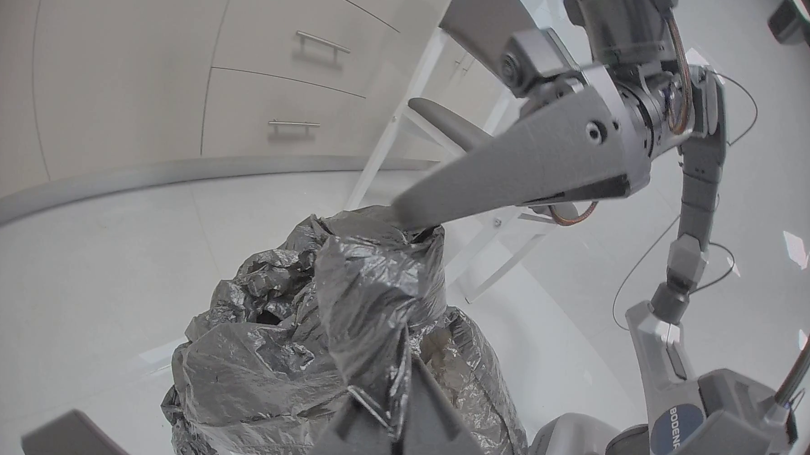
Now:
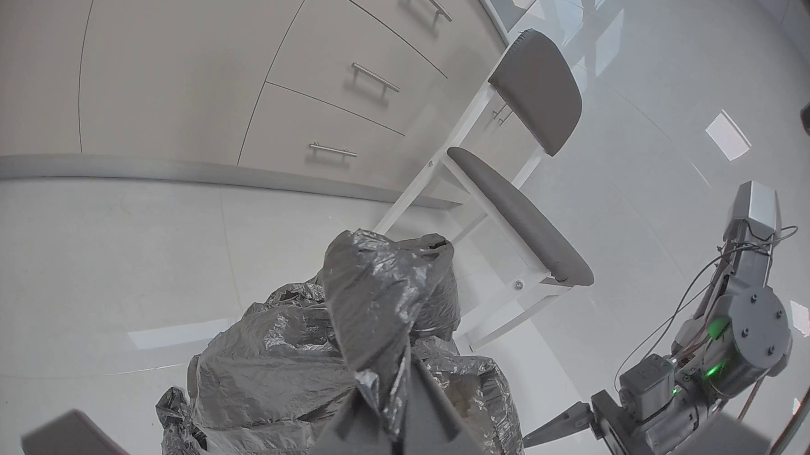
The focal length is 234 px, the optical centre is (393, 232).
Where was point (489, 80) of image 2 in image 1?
[439, 25]
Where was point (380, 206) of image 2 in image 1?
[352, 174]
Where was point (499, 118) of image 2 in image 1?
[462, 67]
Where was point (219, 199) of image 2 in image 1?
[191, 196]
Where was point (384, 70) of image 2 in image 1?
[331, 34]
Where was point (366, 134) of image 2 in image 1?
[325, 102]
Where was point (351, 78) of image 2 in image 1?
[299, 47]
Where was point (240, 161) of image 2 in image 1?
[203, 152]
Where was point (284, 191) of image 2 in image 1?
[254, 176]
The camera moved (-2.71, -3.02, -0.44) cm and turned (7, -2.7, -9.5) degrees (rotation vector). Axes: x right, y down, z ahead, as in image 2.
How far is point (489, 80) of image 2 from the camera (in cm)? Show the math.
Same point in image 1: (439, 25)
Lens distortion: too large to triangulate
Estimated depth ≈ 44.2 cm
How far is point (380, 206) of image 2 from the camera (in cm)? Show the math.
Same point in image 1: (352, 174)
Lens distortion: small
With the camera's turn undone = (352, 174) rotated by (-7, 2.7, 9.5) degrees = (372, 199)
Shift in x = 372 - 380 = -8 px, too small to triangulate
Estimated depth ≈ 102.9 cm
